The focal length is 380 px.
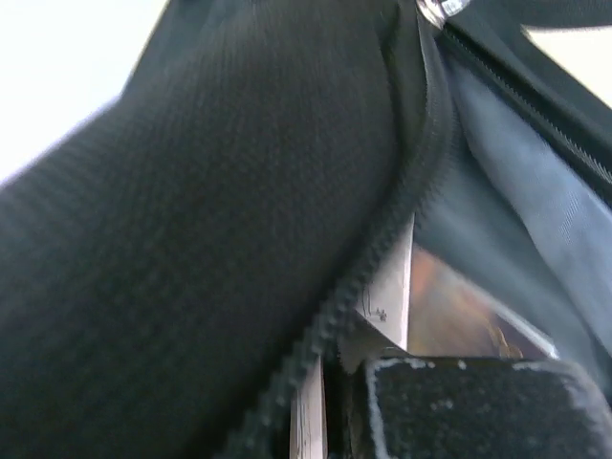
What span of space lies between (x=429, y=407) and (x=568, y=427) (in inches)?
0.42

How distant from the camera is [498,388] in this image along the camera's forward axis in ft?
0.102

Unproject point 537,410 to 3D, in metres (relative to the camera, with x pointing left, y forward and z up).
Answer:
(-0.018, 0.030, -0.014)

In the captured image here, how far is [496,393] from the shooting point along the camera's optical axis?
3.1cm

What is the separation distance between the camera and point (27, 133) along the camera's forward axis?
379mm

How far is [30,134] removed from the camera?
382mm

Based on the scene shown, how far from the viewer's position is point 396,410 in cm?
3.0

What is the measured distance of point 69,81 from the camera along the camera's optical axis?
0.396m

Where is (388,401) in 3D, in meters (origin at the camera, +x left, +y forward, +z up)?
(-0.006, 0.031, -0.014)

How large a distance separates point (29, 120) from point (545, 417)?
48.5cm

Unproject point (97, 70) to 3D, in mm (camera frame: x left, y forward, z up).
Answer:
(240, 412, 183)

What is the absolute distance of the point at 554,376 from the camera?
1.26 inches

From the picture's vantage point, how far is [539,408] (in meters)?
0.030

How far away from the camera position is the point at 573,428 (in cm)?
2.9
